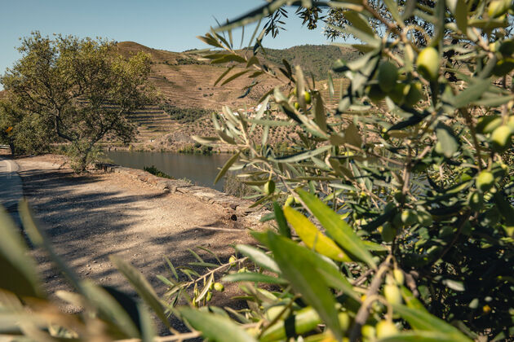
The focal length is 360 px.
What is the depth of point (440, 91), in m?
0.250
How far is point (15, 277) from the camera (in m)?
0.242
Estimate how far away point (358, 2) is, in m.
0.248
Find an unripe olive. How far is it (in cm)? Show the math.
Location: (428, 63)
Edge pixels: (427, 47), (430, 79)
Span in pixels = √((430 - 427)² + (79 - 47)²) = 32 px
Physical span ≈ 2.2 cm
Depth = focal length · physical span / span in pixels = 360 · 2.2 / 32 = 24.8 cm
